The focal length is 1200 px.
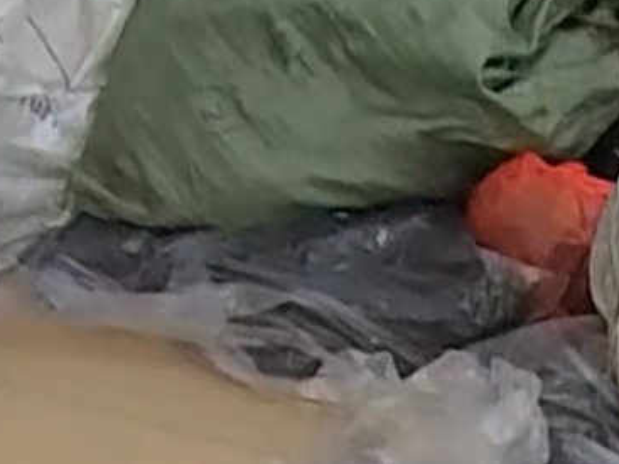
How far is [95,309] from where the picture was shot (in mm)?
1284

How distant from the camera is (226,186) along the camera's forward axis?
132.8cm

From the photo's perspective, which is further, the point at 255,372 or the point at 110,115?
the point at 110,115

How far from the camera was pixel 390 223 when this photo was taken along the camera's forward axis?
124.6cm

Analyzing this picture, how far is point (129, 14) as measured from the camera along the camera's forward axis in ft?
4.618

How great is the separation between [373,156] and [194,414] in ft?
1.044

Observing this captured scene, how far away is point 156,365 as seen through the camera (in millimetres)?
1254

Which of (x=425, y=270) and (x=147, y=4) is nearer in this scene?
(x=425, y=270)

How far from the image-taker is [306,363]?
120.2 cm

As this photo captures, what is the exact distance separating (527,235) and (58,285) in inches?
19.67

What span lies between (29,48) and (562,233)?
64.1 centimetres

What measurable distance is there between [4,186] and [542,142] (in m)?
0.593

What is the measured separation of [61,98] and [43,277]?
212 mm

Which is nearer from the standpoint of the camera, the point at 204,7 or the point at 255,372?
the point at 255,372

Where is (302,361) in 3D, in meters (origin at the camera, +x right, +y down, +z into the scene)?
(-0.006, 0.126, 1.204)

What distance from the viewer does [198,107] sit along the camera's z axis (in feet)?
4.354

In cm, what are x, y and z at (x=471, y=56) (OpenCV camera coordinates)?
(16.9, -18.3, 123.5)

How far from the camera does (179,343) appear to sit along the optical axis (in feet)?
4.092

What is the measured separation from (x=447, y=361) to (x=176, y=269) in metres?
0.369

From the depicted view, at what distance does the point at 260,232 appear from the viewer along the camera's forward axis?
4.199ft

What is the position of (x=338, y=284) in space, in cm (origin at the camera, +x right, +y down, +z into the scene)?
(2.9, 5.2, 122.1)
